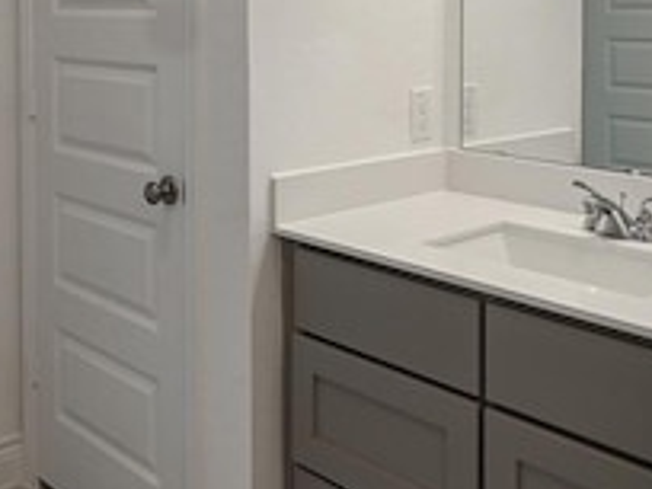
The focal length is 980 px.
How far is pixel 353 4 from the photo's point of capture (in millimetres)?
2049

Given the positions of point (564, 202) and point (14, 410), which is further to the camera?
point (14, 410)

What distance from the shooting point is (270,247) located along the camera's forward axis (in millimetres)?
1974

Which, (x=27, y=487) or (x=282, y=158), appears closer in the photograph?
(x=282, y=158)

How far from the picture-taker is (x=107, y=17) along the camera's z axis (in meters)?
2.23

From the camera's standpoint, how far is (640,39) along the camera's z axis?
200 cm

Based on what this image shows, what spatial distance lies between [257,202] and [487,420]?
61cm

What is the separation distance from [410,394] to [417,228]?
36 cm

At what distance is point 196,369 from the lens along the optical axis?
82.7 inches

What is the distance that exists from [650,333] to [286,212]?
0.81 metres

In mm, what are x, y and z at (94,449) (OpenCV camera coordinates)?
(-574, 495, 2475)

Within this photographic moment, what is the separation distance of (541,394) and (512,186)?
28.9 inches

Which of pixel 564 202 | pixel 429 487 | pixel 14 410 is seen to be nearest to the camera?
pixel 429 487

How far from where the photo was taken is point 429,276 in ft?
5.54

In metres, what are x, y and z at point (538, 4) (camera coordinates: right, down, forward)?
(0.47, -0.53, 2.14)

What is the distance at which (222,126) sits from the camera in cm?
195

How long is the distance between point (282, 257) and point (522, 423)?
0.62 metres

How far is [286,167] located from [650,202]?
2.34 ft

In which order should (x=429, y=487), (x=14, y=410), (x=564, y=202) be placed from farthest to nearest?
(x=14, y=410) > (x=564, y=202) > (x=429, y=487)

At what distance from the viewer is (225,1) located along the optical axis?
6.20ft

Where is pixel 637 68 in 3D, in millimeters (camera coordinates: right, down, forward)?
(634, -363, 2004)

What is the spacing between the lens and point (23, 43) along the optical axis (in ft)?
8.31
